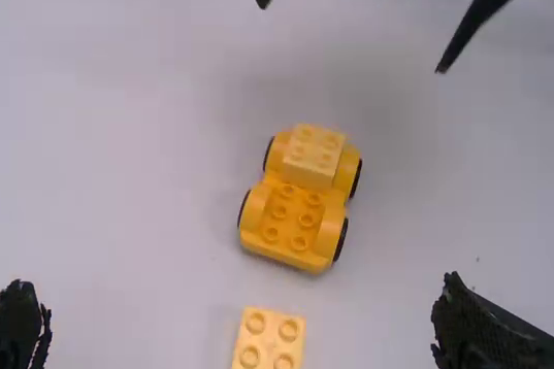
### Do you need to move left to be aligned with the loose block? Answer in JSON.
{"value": false}

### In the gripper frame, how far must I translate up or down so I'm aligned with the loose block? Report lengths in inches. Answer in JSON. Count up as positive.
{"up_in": -3.5}

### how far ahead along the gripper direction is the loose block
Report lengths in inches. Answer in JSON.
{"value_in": 2.2}

